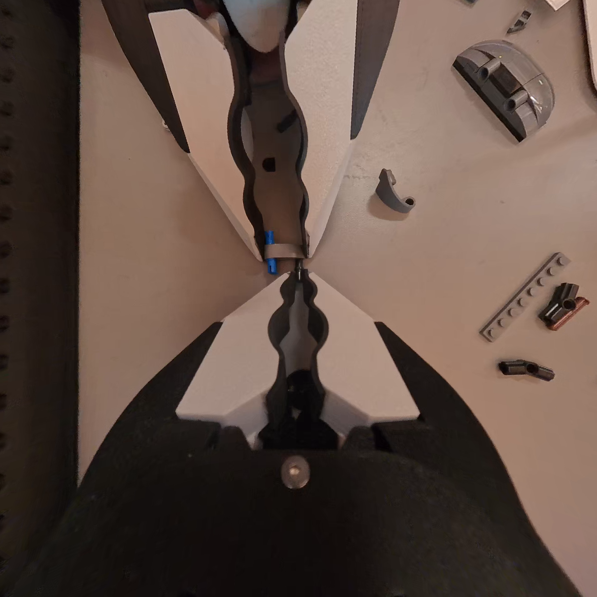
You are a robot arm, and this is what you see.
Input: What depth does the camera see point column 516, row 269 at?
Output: 14.8 cm
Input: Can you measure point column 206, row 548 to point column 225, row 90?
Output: 13.1 cm
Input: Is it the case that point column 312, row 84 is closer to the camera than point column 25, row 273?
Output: yes
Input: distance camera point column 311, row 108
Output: 9.8 cm
